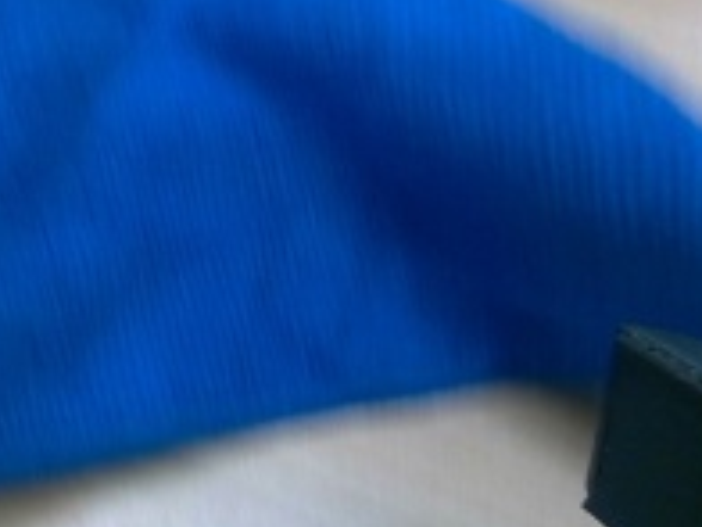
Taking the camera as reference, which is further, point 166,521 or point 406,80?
point 406,80

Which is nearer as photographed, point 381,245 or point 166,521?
point 166,521

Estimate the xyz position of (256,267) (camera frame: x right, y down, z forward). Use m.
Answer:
(-0.020, 0.001, 0.158)

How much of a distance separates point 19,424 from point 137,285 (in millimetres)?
36

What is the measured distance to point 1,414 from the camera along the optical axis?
5.15 inches

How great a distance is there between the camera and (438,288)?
0.162m

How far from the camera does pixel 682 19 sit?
9.11 inches

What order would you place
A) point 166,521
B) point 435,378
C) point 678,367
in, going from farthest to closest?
1. point 435,378
2. point 166,521
3. point 678,367

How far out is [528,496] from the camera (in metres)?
0.144

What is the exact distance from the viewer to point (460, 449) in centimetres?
14.6

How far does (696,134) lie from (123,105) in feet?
0.349

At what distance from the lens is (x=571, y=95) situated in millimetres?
149

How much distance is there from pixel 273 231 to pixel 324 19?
4.4cm

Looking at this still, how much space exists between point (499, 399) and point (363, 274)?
35 mm

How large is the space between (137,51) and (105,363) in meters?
0.070

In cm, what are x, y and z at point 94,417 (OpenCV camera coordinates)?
(-4.7, 2.8, 13.6)

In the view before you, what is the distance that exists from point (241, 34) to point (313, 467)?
9.2cm

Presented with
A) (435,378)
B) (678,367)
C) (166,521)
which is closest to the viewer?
(678,367)

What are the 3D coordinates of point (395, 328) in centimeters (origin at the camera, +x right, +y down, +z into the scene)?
(0.8, 1.3, 15.8)

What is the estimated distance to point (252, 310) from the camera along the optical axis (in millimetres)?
154

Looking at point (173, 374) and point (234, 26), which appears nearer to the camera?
point (173, 374)

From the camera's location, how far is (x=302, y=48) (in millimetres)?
164

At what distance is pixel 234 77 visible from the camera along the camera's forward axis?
16.8 centimetres
